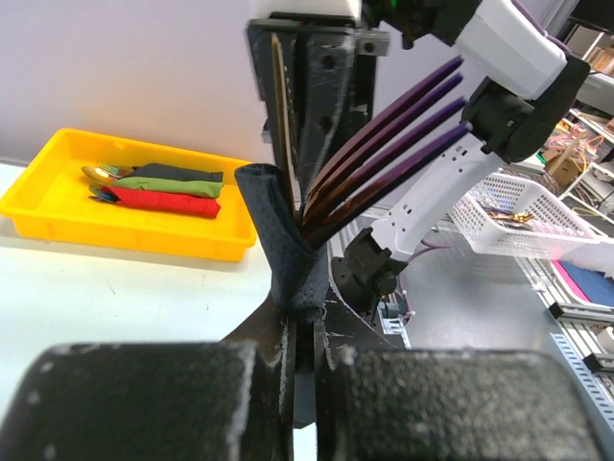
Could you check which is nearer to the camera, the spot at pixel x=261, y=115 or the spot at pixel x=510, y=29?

spot at pixel x=510, y=29

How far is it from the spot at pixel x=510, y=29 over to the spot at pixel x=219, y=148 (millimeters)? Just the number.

584

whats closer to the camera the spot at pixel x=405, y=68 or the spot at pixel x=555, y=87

spot at pixel x=555, y=87

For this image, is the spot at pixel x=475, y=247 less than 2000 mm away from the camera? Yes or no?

yes

